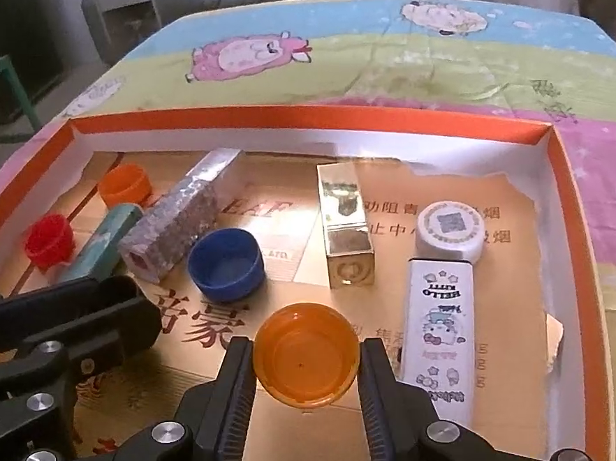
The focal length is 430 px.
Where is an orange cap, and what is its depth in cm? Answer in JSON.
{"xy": [308, 365], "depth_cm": 11.9}
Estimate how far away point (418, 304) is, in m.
0.146
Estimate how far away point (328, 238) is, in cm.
16.5
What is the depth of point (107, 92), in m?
0.366
